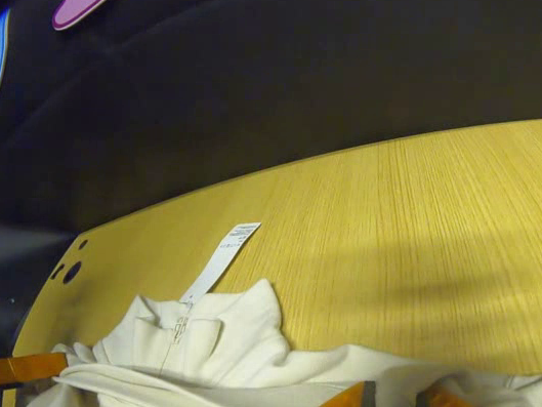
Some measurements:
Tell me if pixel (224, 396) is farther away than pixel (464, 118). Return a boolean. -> false
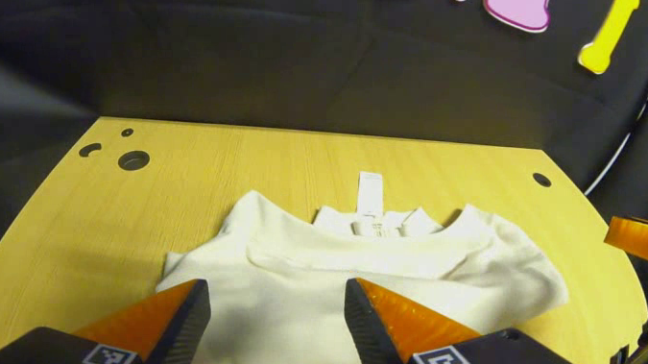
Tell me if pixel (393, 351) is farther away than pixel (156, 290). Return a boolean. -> false
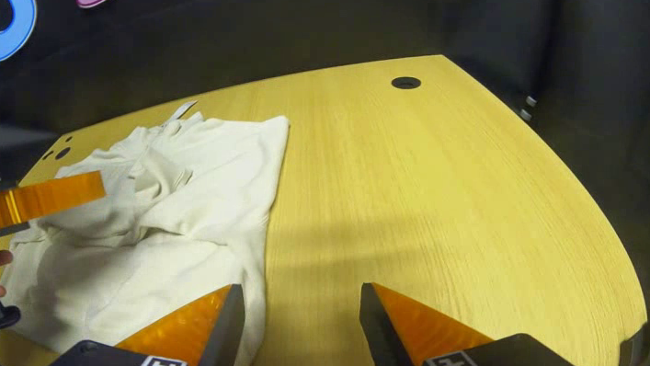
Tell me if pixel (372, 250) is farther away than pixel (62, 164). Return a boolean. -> false
